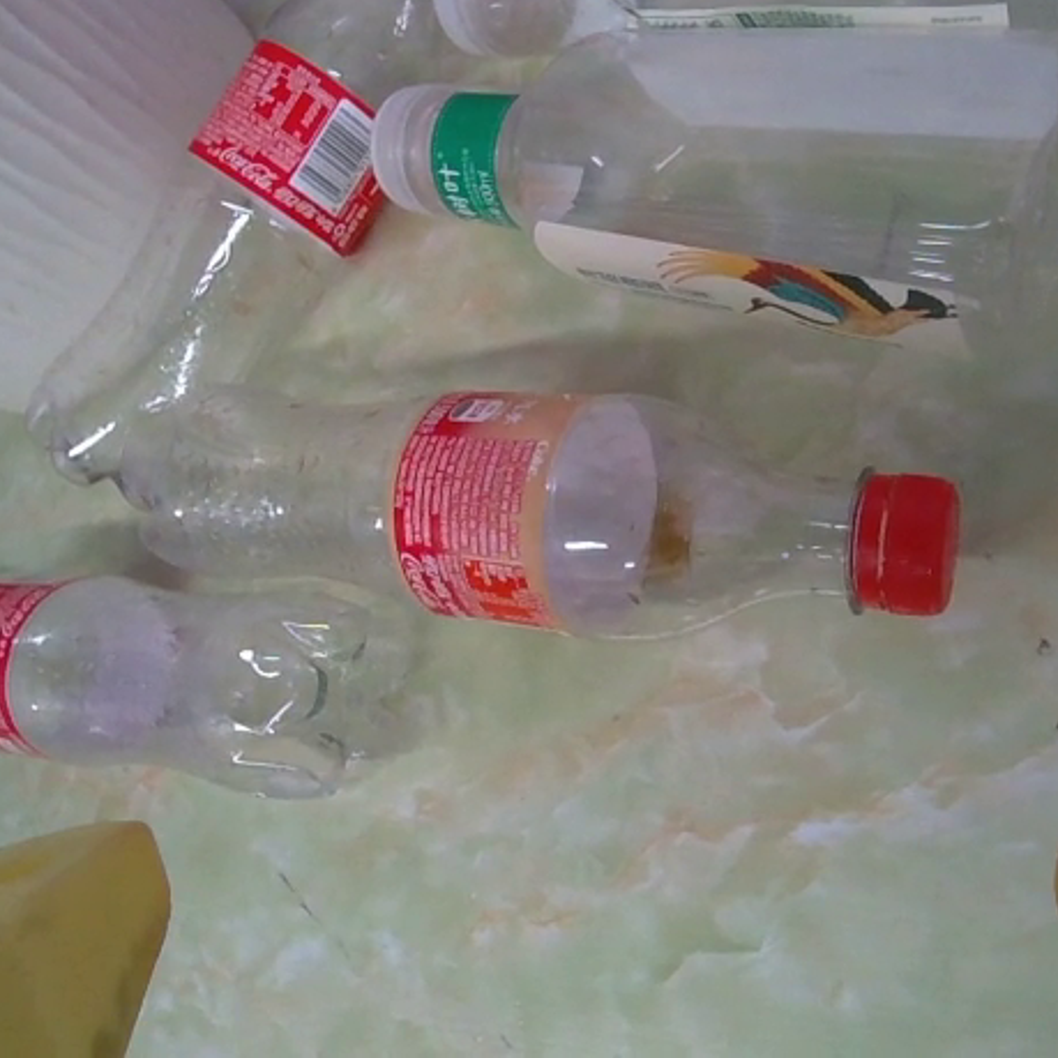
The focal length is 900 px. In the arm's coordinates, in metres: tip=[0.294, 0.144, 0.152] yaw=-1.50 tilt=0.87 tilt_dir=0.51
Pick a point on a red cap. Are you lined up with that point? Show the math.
Red cap: pixel (904, 529)
Where the gripper would land if lowered straight down: (880, 829)
Gap right in the picture ~ 0.021 m
Gap up in the picture ~ 0.058 m
Picture right, in the arm's axes = (cos(yaw), sin(yaw)) = (cos(-1.50), sin(-1.50)) = (0.071, -0.997)
Picture up, in the arm's axes = (-sin(yaw), cos(yaw)) = (0.997, 0.071)
Move = gap right * picture right + gap up * picture up = 0.021 * (0.071, -0.997) + 0.058 * (0.997, 0.071) = (0.059, -0.017) m
Goal = tip + move = (0.294, 0.144) + (0.059, -0.017) = (0.353, 0.127) m
Length of the move = sqrt(0.059**2 + (-0.017)**2) = 0.061 m
Lined up (within 0.02 m)? 0.061 >= 0.02, so no
